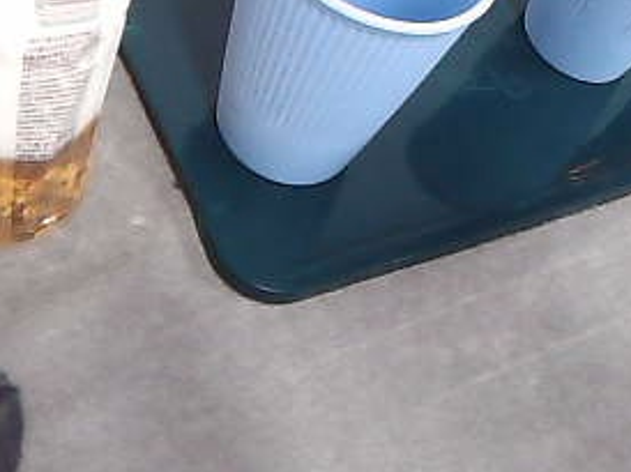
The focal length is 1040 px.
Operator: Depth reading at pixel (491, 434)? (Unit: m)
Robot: 0.377
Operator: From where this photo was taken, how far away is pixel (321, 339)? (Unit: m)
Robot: 0.376
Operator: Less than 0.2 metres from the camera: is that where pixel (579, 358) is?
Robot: no
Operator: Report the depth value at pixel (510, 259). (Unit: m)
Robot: 0.419
